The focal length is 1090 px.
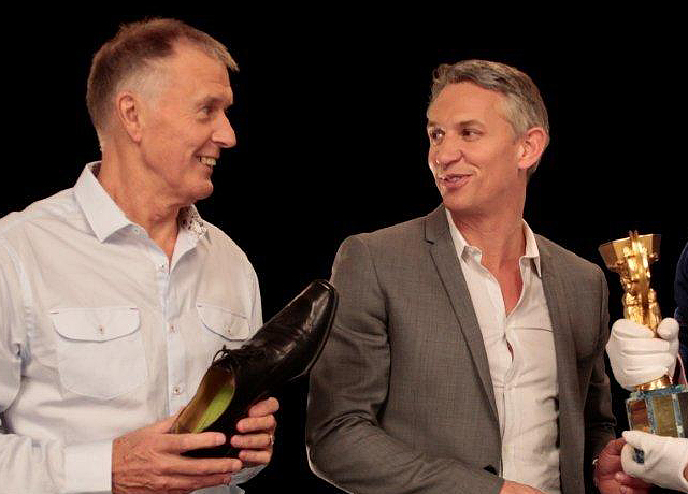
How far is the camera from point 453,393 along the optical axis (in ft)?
8.55

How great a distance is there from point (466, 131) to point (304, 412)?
1.39 m

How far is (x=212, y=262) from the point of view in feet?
8.41

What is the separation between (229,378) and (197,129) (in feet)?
1.88

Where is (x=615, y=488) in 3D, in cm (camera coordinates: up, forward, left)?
(-61, 277, -69)

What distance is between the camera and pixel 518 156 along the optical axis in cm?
287

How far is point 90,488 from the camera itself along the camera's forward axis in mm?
2141

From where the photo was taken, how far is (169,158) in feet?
7.87

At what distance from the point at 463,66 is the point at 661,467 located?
1.13 metres

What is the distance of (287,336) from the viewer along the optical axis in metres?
2.30

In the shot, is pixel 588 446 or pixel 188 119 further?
pixel 588 446

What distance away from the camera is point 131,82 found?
242cm

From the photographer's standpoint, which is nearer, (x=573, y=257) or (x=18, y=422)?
(x=18, y=422)

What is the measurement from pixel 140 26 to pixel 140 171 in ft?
1.18

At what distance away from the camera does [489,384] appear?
2.60 meters

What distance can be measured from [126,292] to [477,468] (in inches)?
35.6

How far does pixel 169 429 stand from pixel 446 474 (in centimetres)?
69

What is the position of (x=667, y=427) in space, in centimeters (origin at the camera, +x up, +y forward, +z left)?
(-42, 255, -76)

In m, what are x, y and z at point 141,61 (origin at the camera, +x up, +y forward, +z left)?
(0.41, 2.43, 0.45)

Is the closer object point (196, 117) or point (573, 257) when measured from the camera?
point (196, 117)

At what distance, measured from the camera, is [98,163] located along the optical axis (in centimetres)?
251
